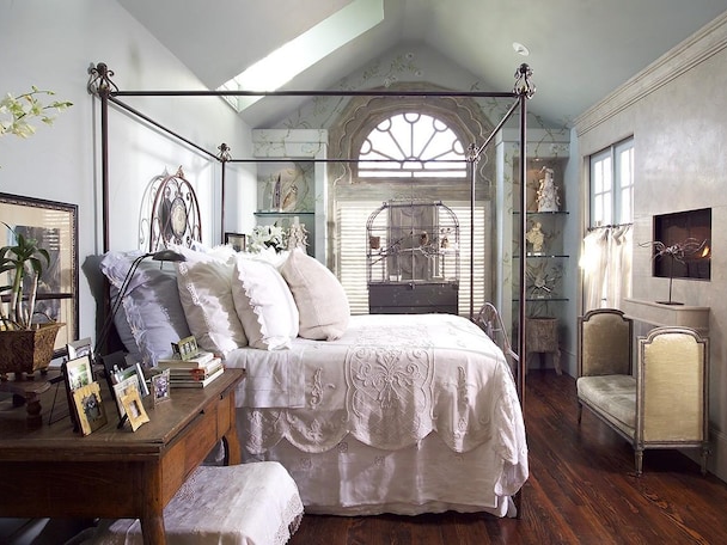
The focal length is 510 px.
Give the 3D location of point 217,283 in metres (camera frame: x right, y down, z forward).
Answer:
(-0.69, 0.05, 2.42)

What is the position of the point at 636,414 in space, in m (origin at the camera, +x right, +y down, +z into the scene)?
(1.56, 0.81, 2.94)

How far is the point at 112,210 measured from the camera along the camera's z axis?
2.52 meters

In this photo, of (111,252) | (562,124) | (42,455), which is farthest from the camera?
(562,124)

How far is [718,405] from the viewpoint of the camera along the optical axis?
2.94 metres

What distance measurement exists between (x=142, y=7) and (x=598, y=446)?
12.2 ft

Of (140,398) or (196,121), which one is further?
(196,121)

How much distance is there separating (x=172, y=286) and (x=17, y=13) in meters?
1.18

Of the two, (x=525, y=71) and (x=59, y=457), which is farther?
(x=525, y=71)

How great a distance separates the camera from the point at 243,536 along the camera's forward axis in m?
1.42

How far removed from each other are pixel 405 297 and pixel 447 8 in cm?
259

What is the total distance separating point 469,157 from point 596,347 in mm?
1802

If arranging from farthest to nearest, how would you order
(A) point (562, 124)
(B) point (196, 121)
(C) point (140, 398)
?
1. (A) point (562, 124)
2. (B) point (196, 121)
3. (C) point (140, 398)

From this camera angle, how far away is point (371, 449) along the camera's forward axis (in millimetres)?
2389

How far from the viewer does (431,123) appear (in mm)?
5578

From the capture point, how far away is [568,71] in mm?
4215

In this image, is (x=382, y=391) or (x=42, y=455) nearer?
(x=42, y=455)

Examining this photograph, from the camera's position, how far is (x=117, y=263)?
223 centimetres

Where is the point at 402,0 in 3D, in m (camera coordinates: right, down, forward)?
(0.33, -2.28, 4.31)

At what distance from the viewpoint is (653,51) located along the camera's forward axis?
11.1 feet

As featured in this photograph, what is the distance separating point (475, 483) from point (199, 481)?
129 cm

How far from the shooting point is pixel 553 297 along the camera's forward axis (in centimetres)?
539

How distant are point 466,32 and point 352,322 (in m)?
2.95
